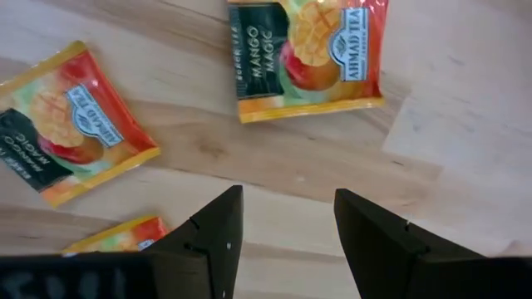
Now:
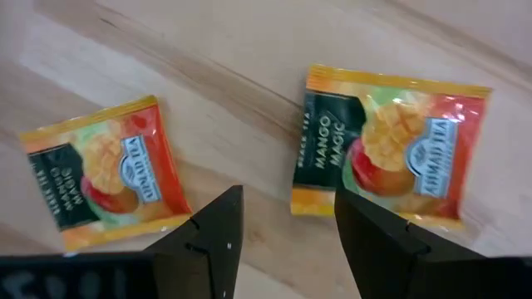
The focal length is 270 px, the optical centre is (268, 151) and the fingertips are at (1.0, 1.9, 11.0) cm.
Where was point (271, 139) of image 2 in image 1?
[206, 59]
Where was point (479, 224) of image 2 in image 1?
[399, 97]
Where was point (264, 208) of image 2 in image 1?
[218, 126]
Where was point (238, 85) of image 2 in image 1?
[162, 12]
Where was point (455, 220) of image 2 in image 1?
[378, 97]
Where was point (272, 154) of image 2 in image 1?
[211, 74]
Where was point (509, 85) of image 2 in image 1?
out of view
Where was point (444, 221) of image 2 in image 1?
[369, 99]
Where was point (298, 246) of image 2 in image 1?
[256, 151]
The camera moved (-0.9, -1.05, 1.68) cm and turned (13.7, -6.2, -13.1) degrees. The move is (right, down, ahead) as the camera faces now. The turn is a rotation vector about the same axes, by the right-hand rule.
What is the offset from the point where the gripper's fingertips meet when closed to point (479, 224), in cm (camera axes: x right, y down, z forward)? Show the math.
Same point in image 1: (399, 97)
Lens distortion: small
Without the rotation = (399, 97) rotated by (-13.7, 6.2, 13.1) degrees = (438, 197)
Parallax in x = 438 - 479 = -41 px
Pixels from centre = 438 - 268 = 170 px
Depth = (focal length * move right - pixels from centre * move ahead) / parallax = (270 * (-0.9) - 170 * 1.68) / (-41) = (-243 - 285.6) / (-41) = -528.6 / (-41) = 12.9 cm
Right of the camera = (x - centre x) * depth / focal length = (479 - 268) * 12.9 / 270 = 10.1 cm
Down from the camera = (y - centre y) * depth / focal length = (224 - 151) * 12.9 / 270 = 3.5 cm
From the fingertips = (right, down, depth) - fingertips = (10.1, 3.5, 12.9) - (1.0, 1.9, 11.0) = (9.1, 1.6, 1.9) cm
Would closing now pinch that exact spot? no
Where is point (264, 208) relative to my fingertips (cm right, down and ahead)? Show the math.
Same point in image 1: (218, 126)
Lens distortion: small
Without the rotation = (218, 126) rotated by (-13.7, 6.2, 13.1) degrees = (247, 183)
Parallax in y = 183 - 208 = -25 px
Pixels from centre = 183 - 151 = 32 px
Depth = (focal length * move down - pixels from centre * move ahead) / parallax = (270 * (-1.05) - 32 * 1.68) / (-25) = (-283.5 - 53.76) / (-25) = -337.26 / (-25) = 13.5 cm
Right of the camera = (x - centre x) * depth / focal length = (264 - 268) * 13.5 / 270 = -0.2 cm
Down from the camera = (y - centre y) * depth / focal length = (208 - 151) * 13.5 / 270 = 2.9 cm
From the fingertips = (right, down, depth) - fingertips = (-0.2, 2.9, 13.5) - (1.0, 1.9, 11.0) = (-1.2, 1.0, 2.5) cm
Would closing now pinch that exact spot? no
